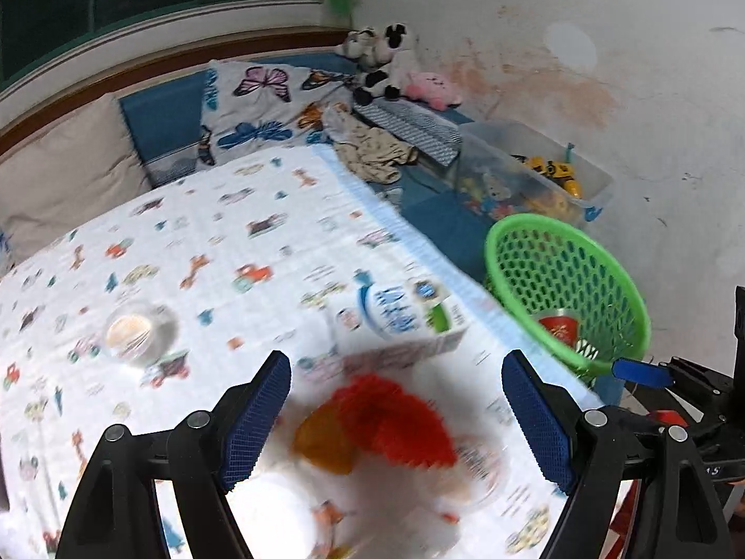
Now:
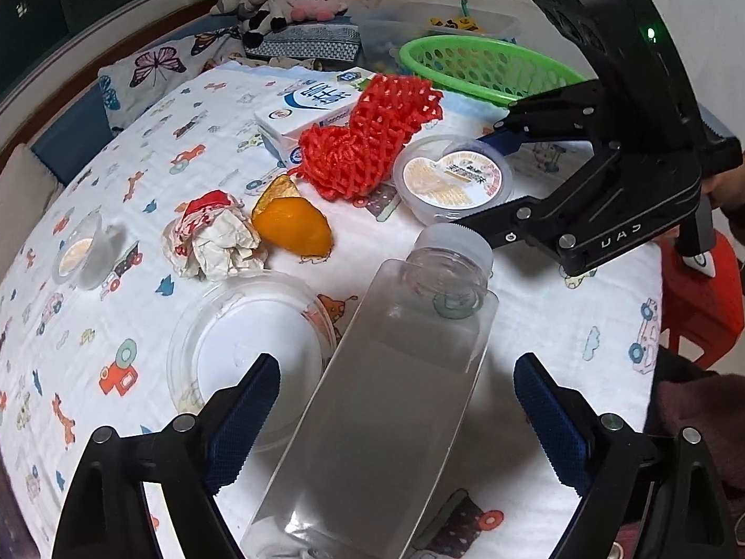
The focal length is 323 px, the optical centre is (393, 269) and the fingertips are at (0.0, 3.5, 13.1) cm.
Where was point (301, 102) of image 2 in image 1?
[372, 311]
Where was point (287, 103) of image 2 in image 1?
[359, 303]
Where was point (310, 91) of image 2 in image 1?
[385, 295]
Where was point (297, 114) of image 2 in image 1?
[363, 333]
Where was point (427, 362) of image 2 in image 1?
out of view
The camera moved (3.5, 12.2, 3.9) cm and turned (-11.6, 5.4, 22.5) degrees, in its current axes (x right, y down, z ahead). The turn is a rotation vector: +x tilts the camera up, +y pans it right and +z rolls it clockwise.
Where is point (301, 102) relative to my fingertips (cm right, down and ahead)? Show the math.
In image 1: (372, 311)
Lens distortion: too large to triangulate
Depth by eye: about 22.2 cm
Right of the camera: about -7.2 cm
Down from the camera: about -13.1 cm
Offset = (right, down, depth) - fingertips = (-7.2, -13.1, 22.2) - (0.0, 3.5, 13.1) = (-7.2, -16.6, 9.1) cm
Between the fingers? no
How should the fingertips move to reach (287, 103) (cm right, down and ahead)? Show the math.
In image 1: (359, 303)
Lens distortion: too large to triangulate
Depth by eye: about 22.3 cm
Right of the camera: about -8.4 cm
Down from the camera: about -13.2 cm
Offset = (right, down, depth) - fingertips = (-8.4, -13.2, 22.3) - (0.0, 3.5, 13.1) = (-8.4, -16.7, 9.2) cm
Between the fingers? no
